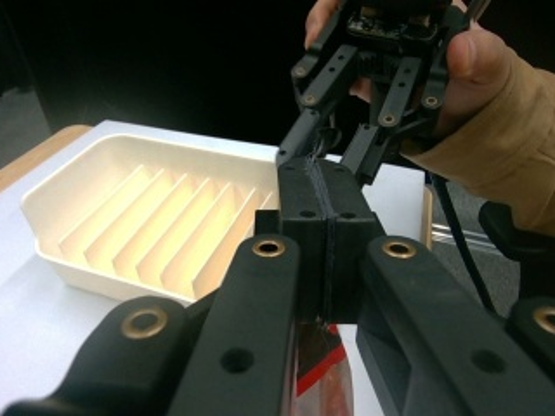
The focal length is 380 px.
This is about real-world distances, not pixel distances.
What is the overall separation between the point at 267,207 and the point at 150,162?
139 millimetres

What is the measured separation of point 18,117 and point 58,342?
2.298 m

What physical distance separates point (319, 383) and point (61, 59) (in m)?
1.581

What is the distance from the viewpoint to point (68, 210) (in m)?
0.364

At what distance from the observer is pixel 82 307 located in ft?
1.137

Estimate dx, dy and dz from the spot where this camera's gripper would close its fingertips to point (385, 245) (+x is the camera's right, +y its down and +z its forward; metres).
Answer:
(0.015, 0.012, -0.030)

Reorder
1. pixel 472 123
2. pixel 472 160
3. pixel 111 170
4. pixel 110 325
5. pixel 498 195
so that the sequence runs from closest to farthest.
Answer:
pixel 110 325 → pixel 472 123 → pixel 472 160 → pixel 498 195 → pixel 111 170

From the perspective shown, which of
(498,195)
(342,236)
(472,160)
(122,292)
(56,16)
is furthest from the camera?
(56,16)

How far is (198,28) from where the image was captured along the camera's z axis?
3.327ft

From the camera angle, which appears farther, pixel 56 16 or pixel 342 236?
pixel 56 16

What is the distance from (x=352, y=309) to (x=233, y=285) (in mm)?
36

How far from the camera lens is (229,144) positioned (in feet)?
1.801

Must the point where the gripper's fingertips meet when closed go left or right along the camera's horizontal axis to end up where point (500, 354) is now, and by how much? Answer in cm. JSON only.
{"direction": "right", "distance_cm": 2.3}

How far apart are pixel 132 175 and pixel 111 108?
114.6cm

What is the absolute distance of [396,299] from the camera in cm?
6.3

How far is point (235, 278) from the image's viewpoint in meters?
0.068

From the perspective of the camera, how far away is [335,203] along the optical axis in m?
0.091

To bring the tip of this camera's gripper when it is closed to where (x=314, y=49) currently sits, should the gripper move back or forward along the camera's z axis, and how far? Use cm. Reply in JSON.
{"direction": "forward", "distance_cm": 9.8}

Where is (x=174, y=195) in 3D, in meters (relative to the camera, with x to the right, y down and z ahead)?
(-0.103, -0.013, 0.379)

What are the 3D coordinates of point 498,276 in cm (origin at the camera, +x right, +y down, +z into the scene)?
(70.3, 21.8, 117.3)

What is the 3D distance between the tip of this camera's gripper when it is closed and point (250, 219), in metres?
0.259

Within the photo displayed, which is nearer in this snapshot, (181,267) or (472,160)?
(472,160)

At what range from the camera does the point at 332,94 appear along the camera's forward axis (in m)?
0.199

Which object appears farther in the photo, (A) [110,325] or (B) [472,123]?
(B) [472,123]

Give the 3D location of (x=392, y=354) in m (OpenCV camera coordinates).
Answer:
(0.022, 0.028, 0.071)

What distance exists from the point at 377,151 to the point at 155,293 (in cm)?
21.1

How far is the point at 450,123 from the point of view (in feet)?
0.837
